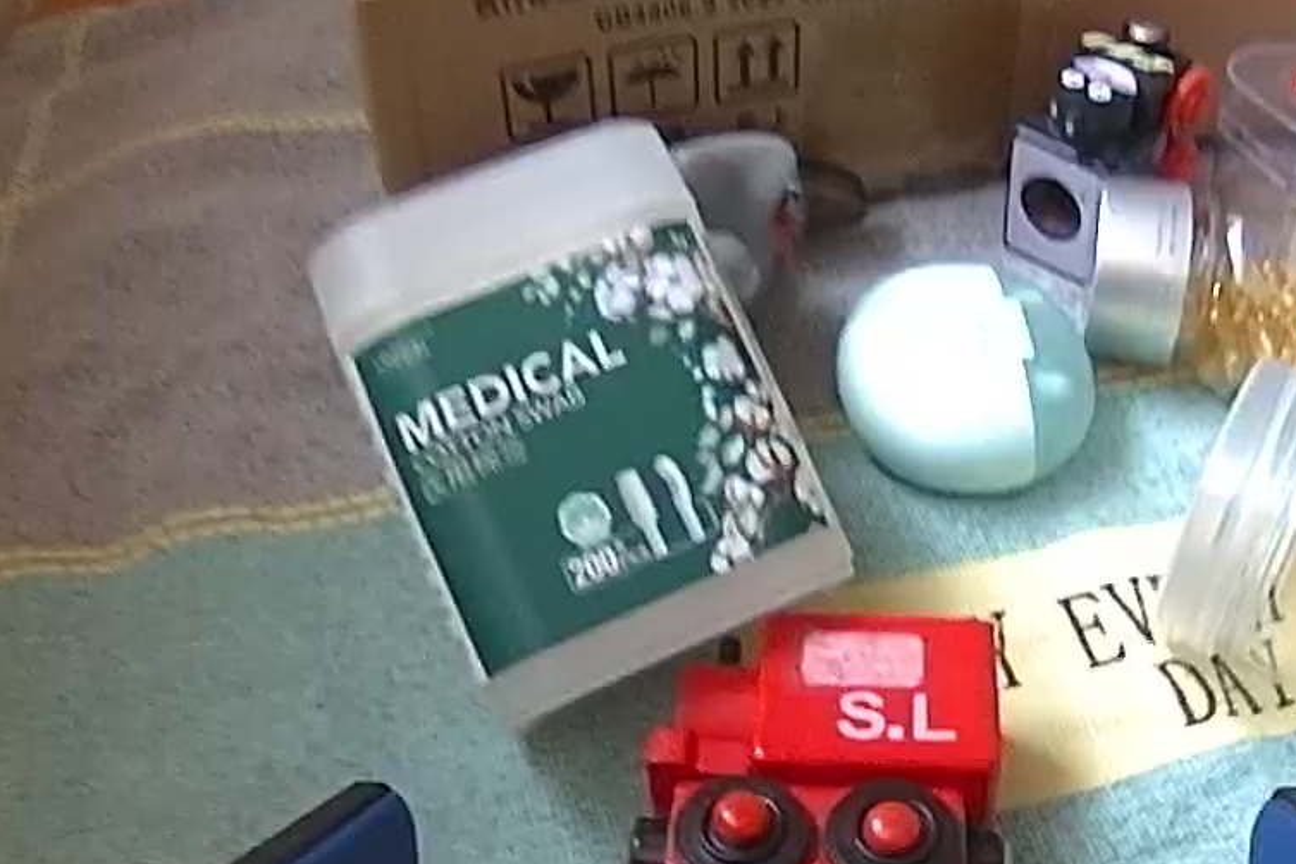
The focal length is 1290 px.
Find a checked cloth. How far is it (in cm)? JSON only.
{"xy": [42, 441], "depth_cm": 25.1}
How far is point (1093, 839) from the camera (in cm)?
20.0
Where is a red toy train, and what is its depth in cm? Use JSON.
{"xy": [825, 794], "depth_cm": 17.6}
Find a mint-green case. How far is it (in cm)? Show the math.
Pixel: (962, 376)
Edges: (835, 380), (1095, 380)
Span in pixels = 1095 − 835 = 260 px
True span ≈ 5.1 cm
Depth = focal length × true span / span in pixels = 1290 × 5.1 / 260 = 25.3 cm
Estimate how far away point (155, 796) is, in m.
0.196
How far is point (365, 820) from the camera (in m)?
0.120
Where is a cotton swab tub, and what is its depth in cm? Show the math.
Pixel: (575, 398)
Edges: (395, 492), (753, 331)
Span in pixels = √((753 − 395)² + (492 − 331)²) = 393 px
True span ≈ 6.0 cm
Depth = focal length × true span / span in pixels = 1290 × 6.0 / 393 = 19.7 cm
